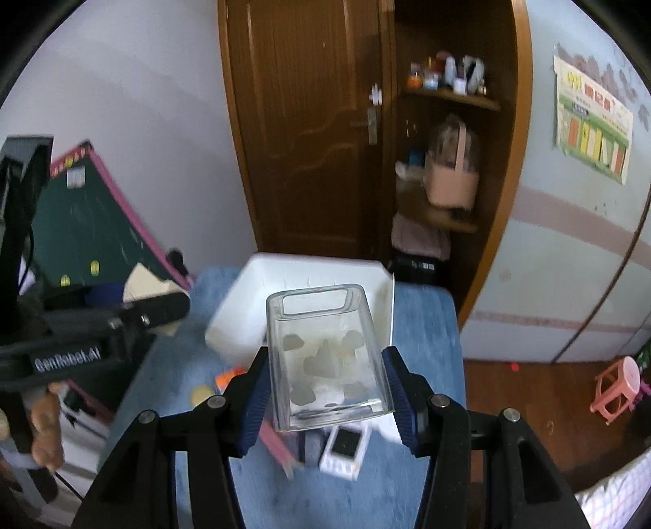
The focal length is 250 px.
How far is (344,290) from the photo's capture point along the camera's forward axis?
5.27 inches

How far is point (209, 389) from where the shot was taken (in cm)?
38.2

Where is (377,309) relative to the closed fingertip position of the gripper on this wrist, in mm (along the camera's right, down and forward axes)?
(98, 9, 371)

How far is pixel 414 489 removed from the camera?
0.26 m

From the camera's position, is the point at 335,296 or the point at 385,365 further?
the point at 335,296

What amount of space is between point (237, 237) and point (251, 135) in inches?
24.21

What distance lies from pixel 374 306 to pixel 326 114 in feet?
3.33

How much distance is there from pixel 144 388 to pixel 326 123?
1.26 metres

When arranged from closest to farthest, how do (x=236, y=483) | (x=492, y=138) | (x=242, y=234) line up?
(x=236, y=483) < (x=492, y=138) < (x=242, y=234)

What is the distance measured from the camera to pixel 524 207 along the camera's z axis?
53.2 cm

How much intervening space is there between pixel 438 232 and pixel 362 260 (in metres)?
0.63

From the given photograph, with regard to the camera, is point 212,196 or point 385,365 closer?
point 385,365

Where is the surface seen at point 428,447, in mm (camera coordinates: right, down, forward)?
(31, 50, 62)

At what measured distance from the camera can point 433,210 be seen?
0.75m

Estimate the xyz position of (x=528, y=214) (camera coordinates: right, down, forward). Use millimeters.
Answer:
(585, -214, 541)

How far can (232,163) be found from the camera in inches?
48.04

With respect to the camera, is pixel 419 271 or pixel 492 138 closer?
pixel 492 138

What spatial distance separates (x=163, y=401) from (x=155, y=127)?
94.9 cm

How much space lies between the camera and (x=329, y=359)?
0.12 meters

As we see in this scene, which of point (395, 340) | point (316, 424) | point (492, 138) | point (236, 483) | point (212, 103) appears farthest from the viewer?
point (212, 103)

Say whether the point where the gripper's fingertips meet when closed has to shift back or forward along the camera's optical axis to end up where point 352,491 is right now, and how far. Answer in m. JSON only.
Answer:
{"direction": "forward", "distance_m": 0.138}

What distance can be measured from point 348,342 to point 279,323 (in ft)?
0.12

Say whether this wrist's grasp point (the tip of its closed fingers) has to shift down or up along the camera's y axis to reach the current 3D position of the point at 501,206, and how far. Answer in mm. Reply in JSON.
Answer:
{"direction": "up", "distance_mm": 257}

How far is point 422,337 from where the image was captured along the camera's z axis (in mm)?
450

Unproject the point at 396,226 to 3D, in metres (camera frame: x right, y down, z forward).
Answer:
(0.305, -0.269, 1.074)

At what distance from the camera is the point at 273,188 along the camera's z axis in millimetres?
1373

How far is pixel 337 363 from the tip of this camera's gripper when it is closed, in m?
0.01
